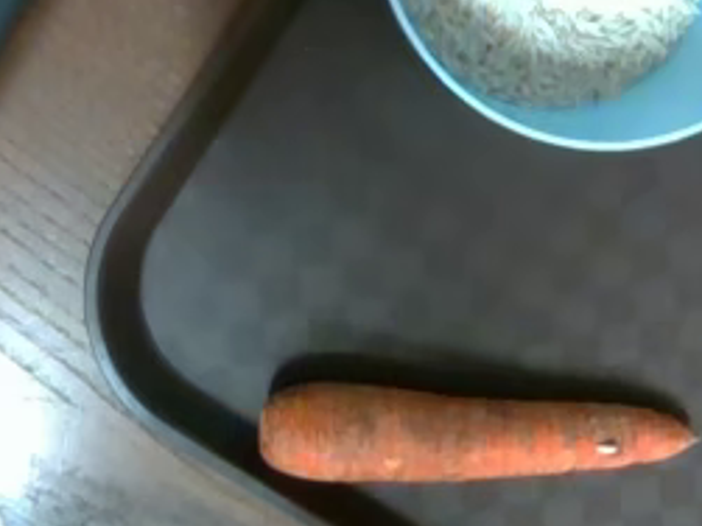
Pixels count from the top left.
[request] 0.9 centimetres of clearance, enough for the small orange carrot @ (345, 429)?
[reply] no
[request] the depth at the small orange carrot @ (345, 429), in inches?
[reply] That's 9.9 inches.
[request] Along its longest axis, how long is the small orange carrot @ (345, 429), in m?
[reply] Best guess, 0.131 metres.
